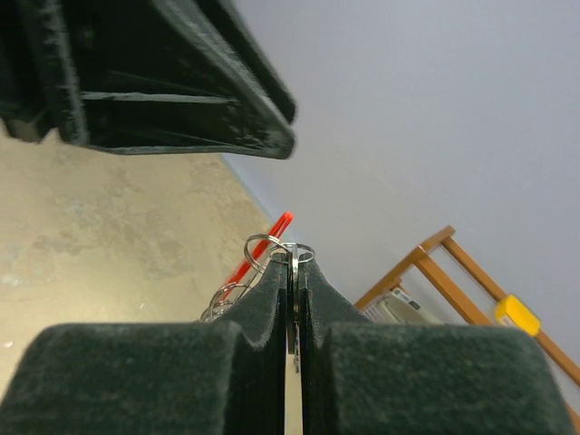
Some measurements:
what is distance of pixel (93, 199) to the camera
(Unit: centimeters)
about 59.3 cm

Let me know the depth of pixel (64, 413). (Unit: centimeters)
about 2.9 cm

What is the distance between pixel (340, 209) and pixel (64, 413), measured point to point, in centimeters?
about 67.9 cm

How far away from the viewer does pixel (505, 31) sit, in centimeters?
about 47.9 cm

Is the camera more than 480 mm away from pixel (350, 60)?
yes

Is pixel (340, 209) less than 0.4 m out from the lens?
no

